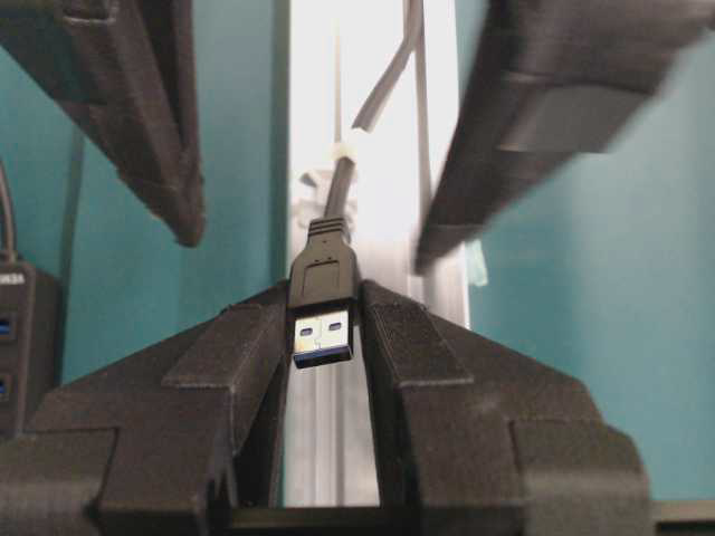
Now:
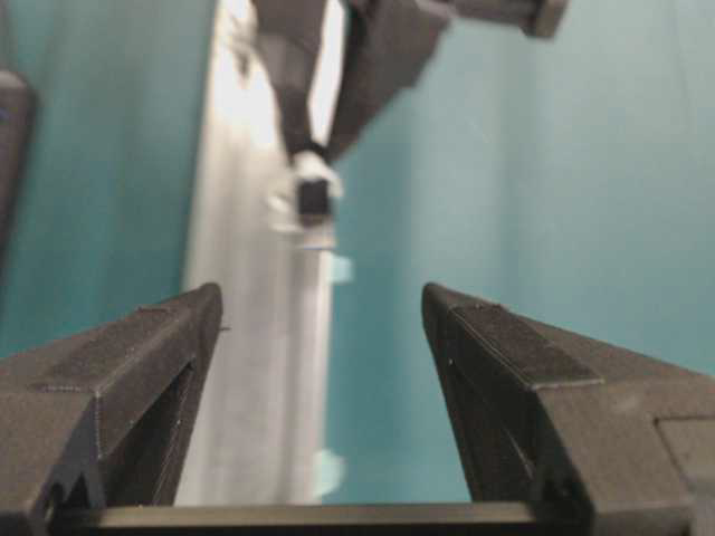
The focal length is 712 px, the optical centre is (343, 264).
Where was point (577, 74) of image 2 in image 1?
out of view
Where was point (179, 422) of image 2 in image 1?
on the gripper
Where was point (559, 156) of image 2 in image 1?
out of view
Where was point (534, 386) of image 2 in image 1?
on the gripper
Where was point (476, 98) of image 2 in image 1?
[682, 243]
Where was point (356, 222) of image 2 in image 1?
hidden
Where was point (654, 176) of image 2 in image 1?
out of view
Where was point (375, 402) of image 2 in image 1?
out of view
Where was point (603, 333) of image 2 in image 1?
out of view
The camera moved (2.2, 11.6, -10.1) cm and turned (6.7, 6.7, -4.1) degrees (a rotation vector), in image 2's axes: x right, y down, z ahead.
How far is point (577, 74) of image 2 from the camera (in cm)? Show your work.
Match in image 1: out of view, so can't triangulate
Estimated depth ~ 37.8 cm
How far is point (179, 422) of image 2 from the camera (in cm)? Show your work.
Match in image 1: it moves with the camera, so can't triangulate
Estimated depth ~ 13.4 cm
